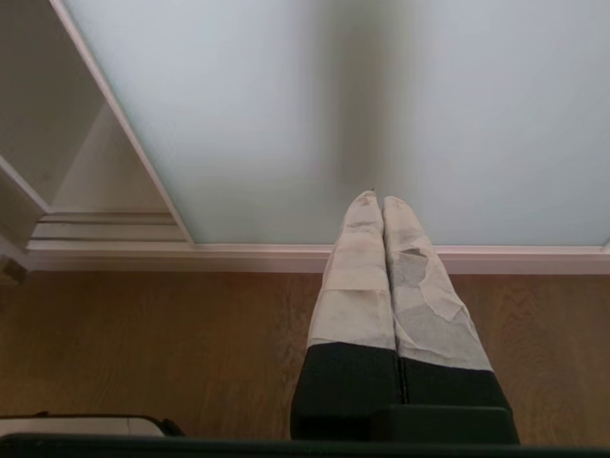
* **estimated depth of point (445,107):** 0.518 metres.
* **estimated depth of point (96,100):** 1.050 metres.
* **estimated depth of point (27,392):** 0.777 metres.
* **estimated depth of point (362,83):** 0.497 metres.
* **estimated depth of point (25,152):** 0.843 metres.
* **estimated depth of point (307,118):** 0.550 metres.
